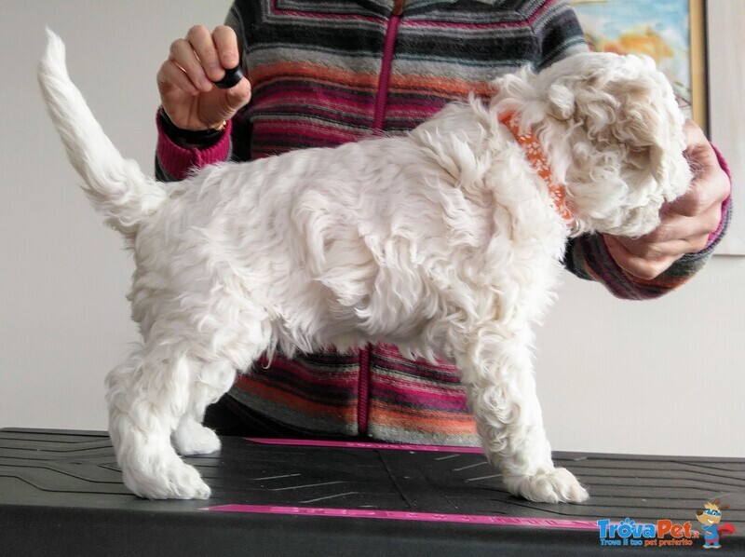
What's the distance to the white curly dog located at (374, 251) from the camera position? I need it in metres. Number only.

0.95

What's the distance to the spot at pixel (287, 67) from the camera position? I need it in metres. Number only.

1.26

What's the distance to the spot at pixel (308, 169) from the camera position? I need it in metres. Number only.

0.98

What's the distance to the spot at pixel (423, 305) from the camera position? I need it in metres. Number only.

0.97

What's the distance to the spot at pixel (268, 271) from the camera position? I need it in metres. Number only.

0.94

